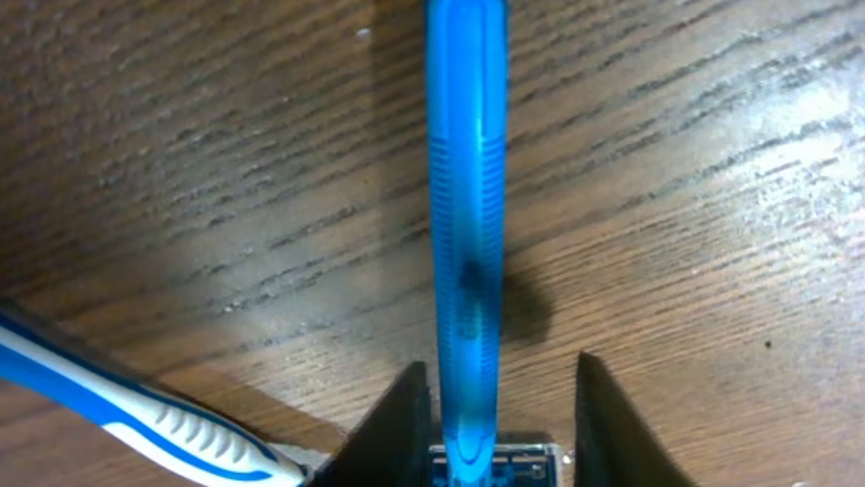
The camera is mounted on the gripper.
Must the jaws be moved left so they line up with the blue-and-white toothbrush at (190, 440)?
Yes
